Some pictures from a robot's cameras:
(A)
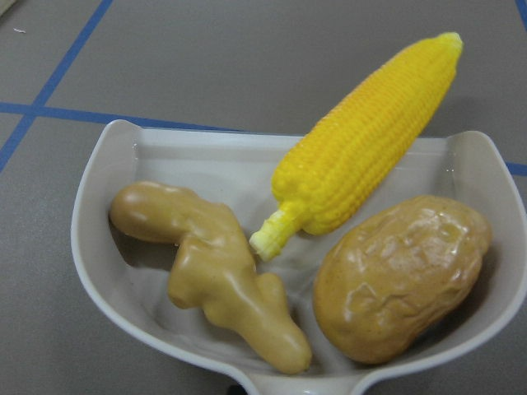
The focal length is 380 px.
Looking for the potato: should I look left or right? Right.
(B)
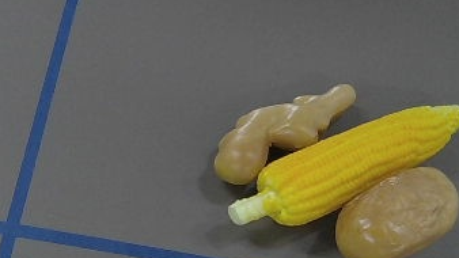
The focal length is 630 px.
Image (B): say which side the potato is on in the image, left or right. Right.
